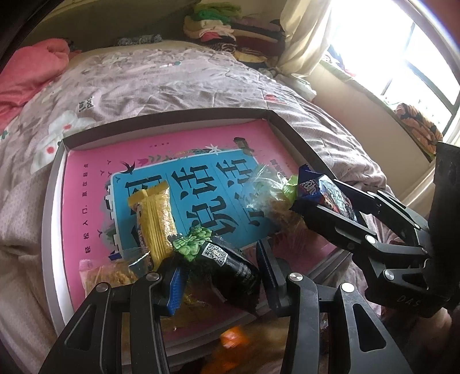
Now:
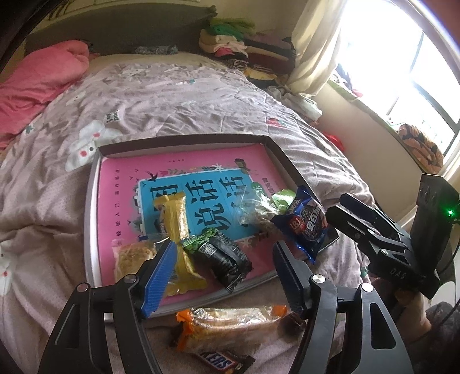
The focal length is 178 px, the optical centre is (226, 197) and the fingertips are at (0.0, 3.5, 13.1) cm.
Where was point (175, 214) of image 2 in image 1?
[156, 216]
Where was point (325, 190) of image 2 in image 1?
[341, 171]
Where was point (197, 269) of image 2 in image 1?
[197, 294]
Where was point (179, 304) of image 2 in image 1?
[181, 340]
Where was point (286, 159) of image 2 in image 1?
[296, 136]
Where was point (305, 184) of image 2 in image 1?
[323, 164]
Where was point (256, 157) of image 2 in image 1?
[259, 135]
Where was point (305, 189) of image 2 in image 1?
[323, 170]
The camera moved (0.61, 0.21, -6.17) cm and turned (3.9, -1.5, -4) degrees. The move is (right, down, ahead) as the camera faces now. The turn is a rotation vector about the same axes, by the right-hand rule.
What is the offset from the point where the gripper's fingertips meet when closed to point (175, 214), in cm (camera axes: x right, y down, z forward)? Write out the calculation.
Match in image 1: (156, 216)
Lens distortion: too large to triangulate
Depth by eye ≈ 18.2 cm
Right of the camera ≈ -5.4 cm
Down from the camera ≈ 1.9 cm
From the fingertips = (right, down, depth) - fingertips = (-5.4, 1.9, 18.2) - (0.0, 3.5, 13.1) = (-5.4, -1.6, 5.1) cm
Between the fingers? no
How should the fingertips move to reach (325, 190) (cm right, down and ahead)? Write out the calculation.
Match in image 1: (341, 171)
Lens distortion: too large to triangulate
Depth by eye ≈ 30.4 cm
Right of the camera ≈ 19.0 cm
Down from the camera ≈ -1.3 cm
From the fingertips = (right, down, depth) - fingertips = (19.0, -1.3, 30.4) - (0.0, 3.5, 13.1) = (19.0, -4.8, 17.3) cm
Between the fingers? no
